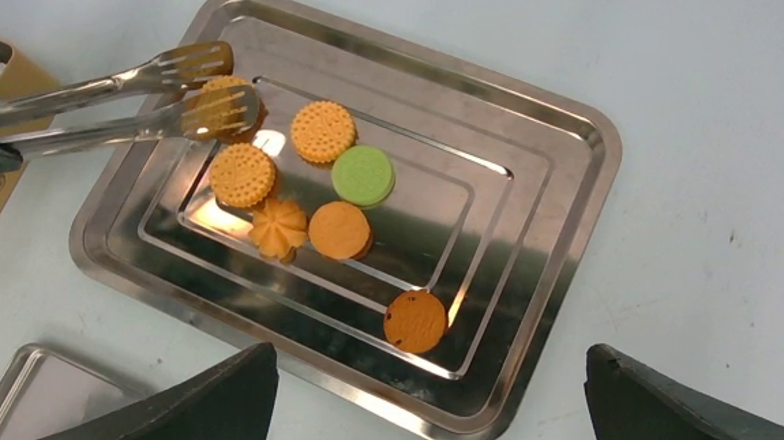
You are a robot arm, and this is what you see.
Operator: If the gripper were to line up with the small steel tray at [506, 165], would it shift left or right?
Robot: right
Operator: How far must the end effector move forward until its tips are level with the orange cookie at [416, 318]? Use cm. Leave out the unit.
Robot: 13.4
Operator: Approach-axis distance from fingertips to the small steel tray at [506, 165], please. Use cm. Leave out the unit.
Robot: 23.7
